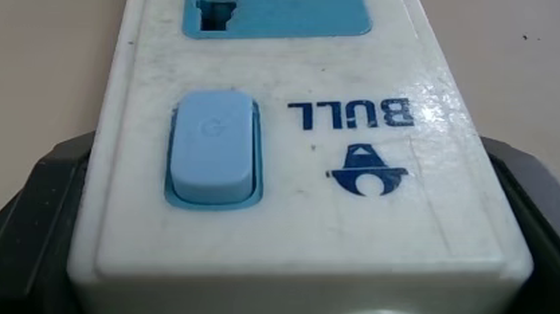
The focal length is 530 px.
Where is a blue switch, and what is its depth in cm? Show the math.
Position in the image: (212, 172)
Edge pixels: (171, 147), (253, 147)
Size in pixels = 253 - 171 = 82 px
Actual size ≈ 1.1 cm
Distance = focal length · actual size / size in pixels = 530 · 1.1 / 82 = 7.1 cm
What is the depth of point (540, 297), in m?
0.06
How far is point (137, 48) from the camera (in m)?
0.09
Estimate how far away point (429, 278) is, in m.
0.06
